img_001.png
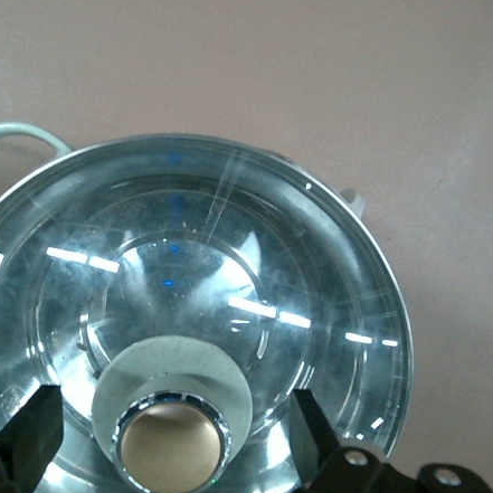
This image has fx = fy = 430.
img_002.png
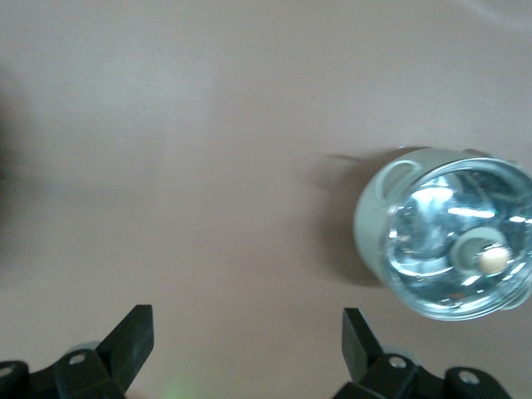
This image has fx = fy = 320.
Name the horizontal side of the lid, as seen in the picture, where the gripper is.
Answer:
Left
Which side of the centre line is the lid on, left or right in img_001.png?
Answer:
Left
